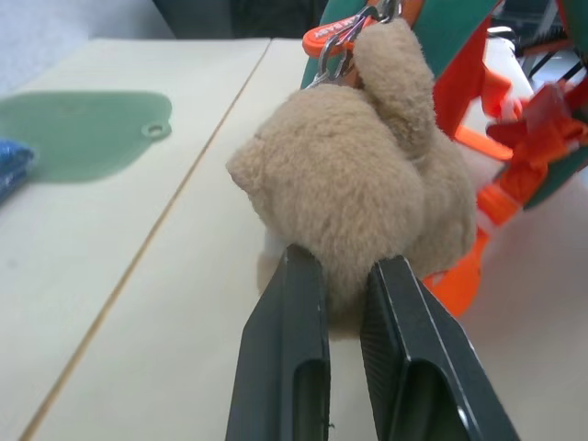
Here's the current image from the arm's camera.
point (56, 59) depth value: 23.9 inches
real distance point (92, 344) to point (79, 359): 0.4 inches
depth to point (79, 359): 9.0 inches
